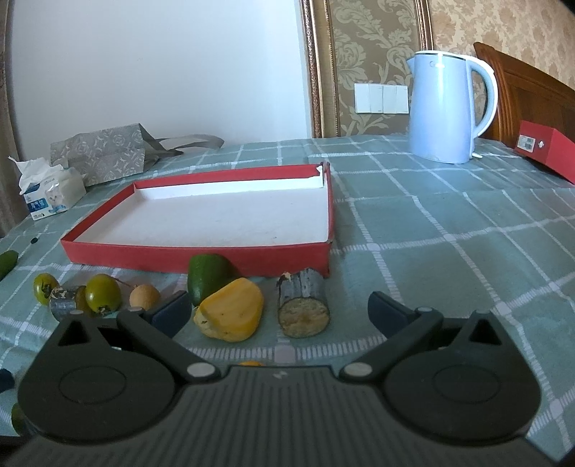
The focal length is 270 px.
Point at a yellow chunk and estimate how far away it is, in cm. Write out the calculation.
Position in the image: (230, 315)
Edge pixels: (217, 290), (247, 338)
Apparent size = sqrt((247 - 217)^2 + (338 - 290)^2) = 57 px
True size ≈ 3.8 cm
Distance from the camera = focal length * true size / apparent size = 270 * 3.8 / 57 = 18.0 cm
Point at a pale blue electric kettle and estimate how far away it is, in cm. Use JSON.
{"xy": [444, 130], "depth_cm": 43.3}
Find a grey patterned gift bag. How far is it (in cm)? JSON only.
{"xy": [108, 155], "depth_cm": 51.6}
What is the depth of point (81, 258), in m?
0.253
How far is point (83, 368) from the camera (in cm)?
4.6
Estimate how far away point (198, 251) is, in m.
0.211
